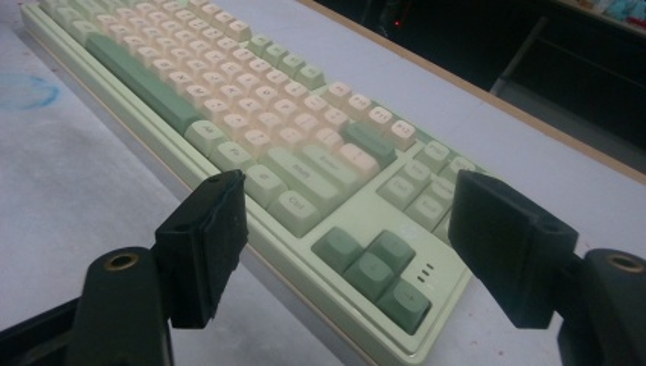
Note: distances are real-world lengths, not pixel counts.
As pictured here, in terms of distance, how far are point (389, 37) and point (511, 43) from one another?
0.622 metres

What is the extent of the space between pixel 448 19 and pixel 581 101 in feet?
2.214

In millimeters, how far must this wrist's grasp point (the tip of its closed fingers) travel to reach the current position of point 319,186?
65

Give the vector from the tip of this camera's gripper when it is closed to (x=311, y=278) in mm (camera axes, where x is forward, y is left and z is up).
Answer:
(38, 12, -39)

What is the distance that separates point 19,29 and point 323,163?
0.275 meters

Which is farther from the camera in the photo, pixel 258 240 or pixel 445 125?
pixel 445 125

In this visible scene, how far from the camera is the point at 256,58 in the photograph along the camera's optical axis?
257mm

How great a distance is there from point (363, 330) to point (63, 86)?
0.250m

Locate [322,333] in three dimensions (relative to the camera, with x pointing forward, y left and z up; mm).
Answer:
(150, -2, -68)

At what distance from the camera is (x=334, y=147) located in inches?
8.04

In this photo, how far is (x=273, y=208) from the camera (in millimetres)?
164

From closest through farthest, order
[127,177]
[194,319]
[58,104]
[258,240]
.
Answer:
[194,319], [258,240], [127,177], [58,104]

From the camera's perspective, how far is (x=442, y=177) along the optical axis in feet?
0.649

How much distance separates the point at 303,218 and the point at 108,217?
0.322 ft

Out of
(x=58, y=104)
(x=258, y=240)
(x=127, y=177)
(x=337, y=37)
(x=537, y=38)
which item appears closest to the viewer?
(x=258, y=240)

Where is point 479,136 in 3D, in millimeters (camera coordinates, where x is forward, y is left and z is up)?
(331, -162, 47)

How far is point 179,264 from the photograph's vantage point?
67mm

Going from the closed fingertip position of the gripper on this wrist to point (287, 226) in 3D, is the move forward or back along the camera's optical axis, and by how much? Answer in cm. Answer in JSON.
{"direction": "forward", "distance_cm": 5.0}

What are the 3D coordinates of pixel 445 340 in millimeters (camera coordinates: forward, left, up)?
(163, -63, -78)

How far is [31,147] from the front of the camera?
0.599 feet

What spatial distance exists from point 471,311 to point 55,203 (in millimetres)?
223

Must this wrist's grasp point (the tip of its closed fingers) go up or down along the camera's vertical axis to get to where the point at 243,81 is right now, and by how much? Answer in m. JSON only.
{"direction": "up", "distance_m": 0.075}

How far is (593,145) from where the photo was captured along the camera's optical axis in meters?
1.382

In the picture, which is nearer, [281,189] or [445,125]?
[281,189]

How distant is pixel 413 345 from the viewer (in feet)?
0.438

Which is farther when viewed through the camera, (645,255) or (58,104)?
(645,255)

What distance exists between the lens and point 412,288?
144 mm
